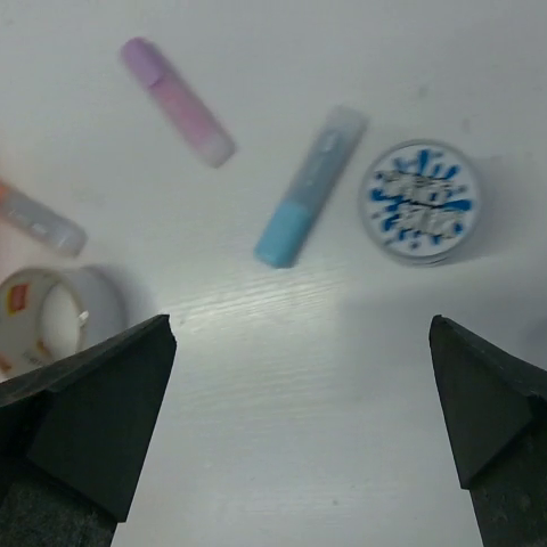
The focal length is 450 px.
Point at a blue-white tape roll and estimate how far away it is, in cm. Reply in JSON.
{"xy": [418, 202], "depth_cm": 22.8}
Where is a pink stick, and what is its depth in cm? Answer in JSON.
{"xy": [177, 100], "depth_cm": 32.3}
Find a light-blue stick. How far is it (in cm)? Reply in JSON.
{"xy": [308, 186], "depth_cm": 29.6}
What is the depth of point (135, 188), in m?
0.340
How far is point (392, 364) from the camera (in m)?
0.296
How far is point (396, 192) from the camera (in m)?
0.230
